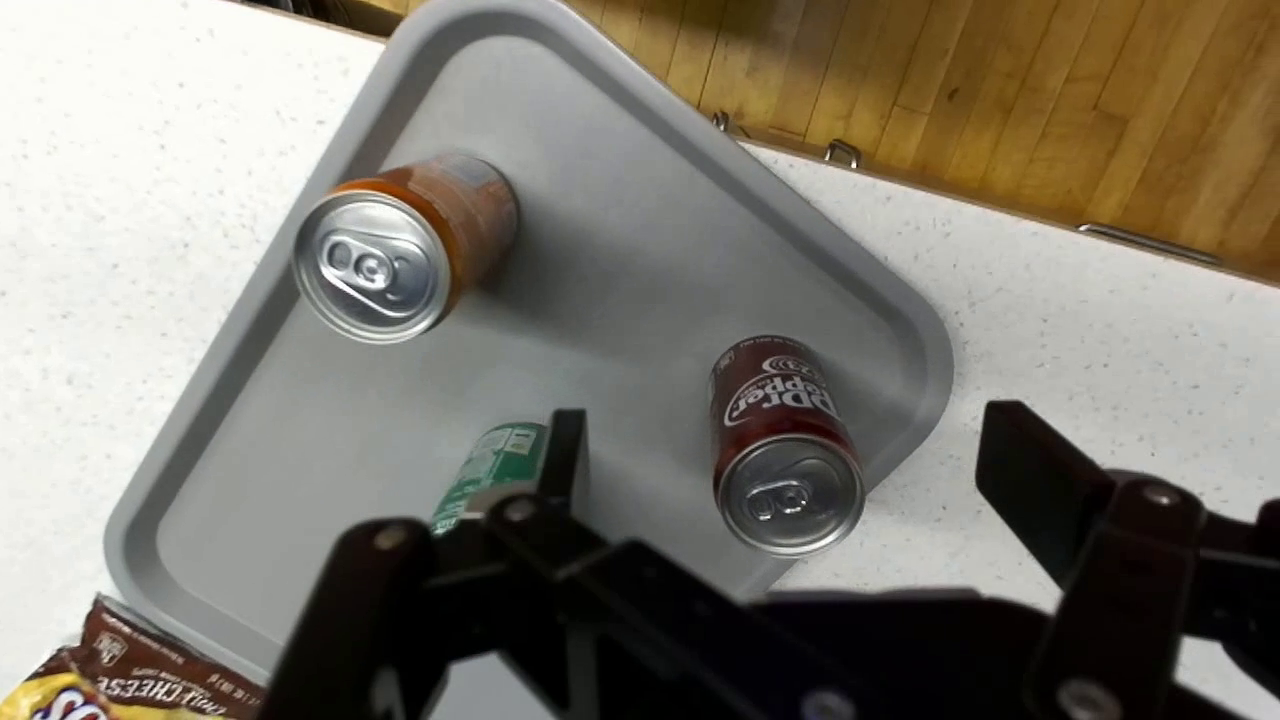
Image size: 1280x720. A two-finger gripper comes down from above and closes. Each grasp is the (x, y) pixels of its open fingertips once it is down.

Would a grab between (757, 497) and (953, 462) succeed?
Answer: No

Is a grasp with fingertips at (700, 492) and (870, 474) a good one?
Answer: Yes

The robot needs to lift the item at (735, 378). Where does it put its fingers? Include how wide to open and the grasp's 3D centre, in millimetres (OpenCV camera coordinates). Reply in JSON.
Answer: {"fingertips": [[690, 476], [876, 433]], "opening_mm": 77, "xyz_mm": [55, 42, 298]}

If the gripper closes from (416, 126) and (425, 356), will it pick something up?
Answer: Yes

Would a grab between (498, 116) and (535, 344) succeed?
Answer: No

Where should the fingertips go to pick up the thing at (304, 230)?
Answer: [[340, 156], [465, 333]]

